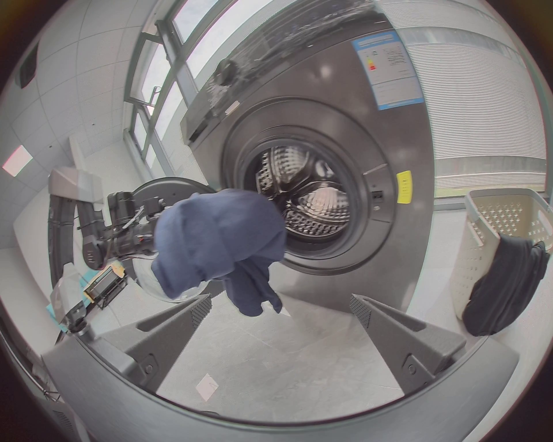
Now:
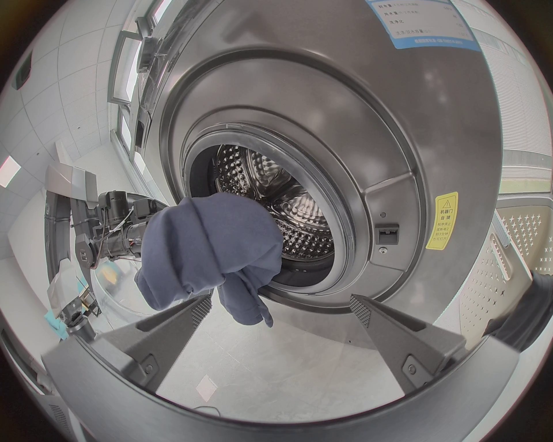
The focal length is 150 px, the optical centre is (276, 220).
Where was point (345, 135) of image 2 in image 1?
[355, 147]
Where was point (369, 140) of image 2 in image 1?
[366, 150]
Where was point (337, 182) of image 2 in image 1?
[351, 169]
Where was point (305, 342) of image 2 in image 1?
[318, 315]
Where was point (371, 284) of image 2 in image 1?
[372, 236]
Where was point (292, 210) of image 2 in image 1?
[308, 203]
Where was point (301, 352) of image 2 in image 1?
[315, 324]
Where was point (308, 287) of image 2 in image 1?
[328, 248]
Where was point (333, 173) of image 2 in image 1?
[349, 165]
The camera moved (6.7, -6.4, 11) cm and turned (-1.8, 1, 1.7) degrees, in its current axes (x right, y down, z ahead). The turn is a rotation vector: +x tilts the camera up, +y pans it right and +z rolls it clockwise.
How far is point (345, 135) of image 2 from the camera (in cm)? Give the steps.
Same point in image 1: (355, 147)
Lens distortion: too large to triangulate
Depth ≈ 9.2 cm
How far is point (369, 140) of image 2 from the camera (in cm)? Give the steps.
Same point in image 1: (366, 150)
Lens distortion: too large to triangulate
Depth ≈ 8.4 cm
